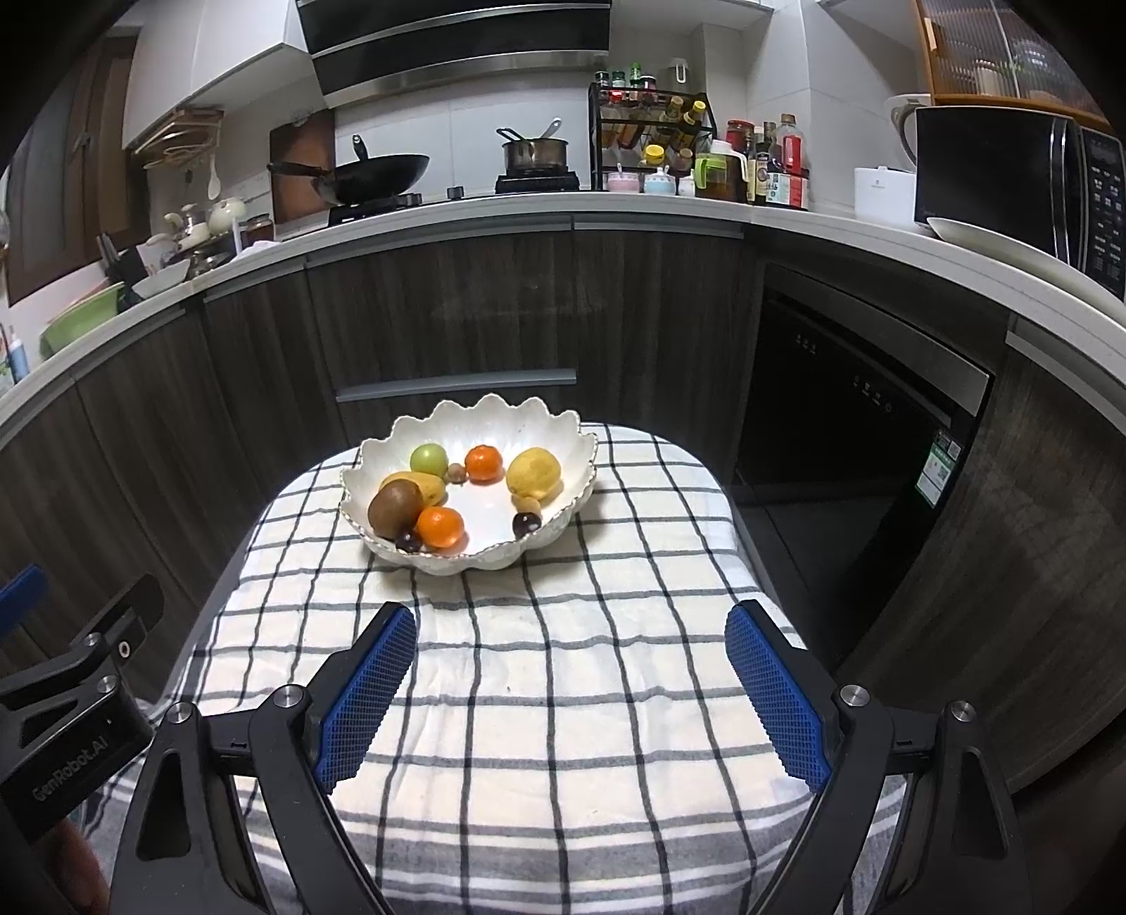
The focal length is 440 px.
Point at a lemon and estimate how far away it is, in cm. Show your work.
Pixel: (533, 474)
Endpoints: (508, 466), (560, 480)
Span in pixels = sqrt((560 - 508)**2 + (480 - 466)**2) = 54 px
Actual span ~ 5.8 cm
Distance from the camera = focal length * actual span / span in pixels = 440 * 5.8 / 54 = 47.3 cm
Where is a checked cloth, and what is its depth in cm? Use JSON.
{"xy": [572, 748], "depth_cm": 26.8}
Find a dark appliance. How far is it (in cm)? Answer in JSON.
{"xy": [862, 411], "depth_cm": 52.0}
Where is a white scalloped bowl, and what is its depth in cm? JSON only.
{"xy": [498, 424], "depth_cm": 56.4}
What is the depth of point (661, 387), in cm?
97.0
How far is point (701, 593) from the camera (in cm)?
38.1
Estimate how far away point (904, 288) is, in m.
0.377
